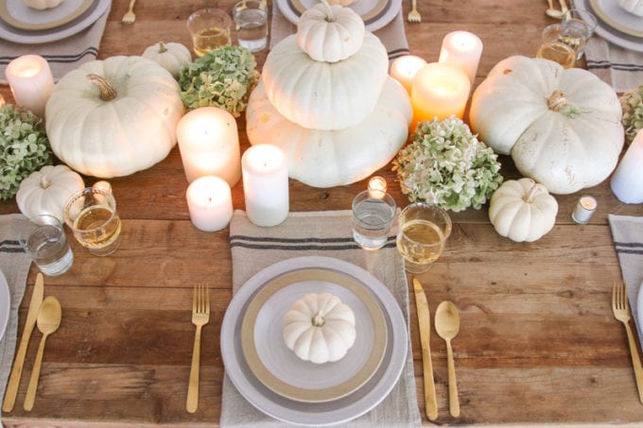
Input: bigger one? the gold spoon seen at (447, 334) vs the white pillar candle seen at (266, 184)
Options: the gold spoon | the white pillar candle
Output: the gold spoon
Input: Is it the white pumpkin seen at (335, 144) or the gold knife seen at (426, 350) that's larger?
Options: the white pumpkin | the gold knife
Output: the white pumpkin
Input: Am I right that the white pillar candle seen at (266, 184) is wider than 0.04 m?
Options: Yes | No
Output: Yes
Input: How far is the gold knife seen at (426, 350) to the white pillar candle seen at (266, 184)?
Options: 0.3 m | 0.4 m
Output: 0.4 m
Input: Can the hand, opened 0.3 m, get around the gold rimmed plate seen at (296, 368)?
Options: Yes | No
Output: Yes
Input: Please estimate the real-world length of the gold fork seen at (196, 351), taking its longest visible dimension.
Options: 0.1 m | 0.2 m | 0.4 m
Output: 0.2 m
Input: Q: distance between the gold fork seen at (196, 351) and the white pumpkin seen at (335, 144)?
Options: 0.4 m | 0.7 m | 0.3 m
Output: 0.4 m
